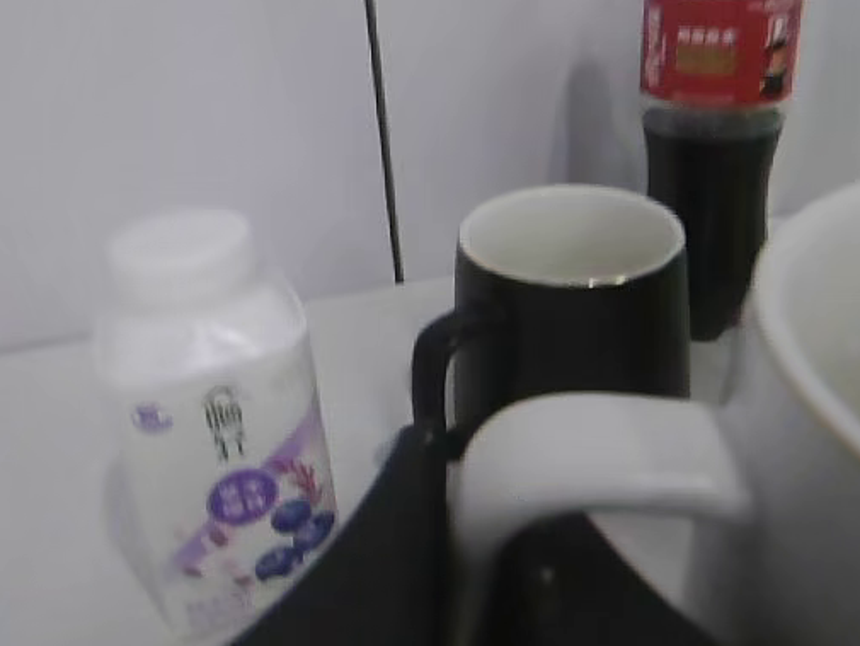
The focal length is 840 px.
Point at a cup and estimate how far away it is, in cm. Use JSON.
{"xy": [588, 283], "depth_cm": 26.6}
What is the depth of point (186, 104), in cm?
38.4
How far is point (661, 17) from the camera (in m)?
0.335
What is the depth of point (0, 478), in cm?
32.5
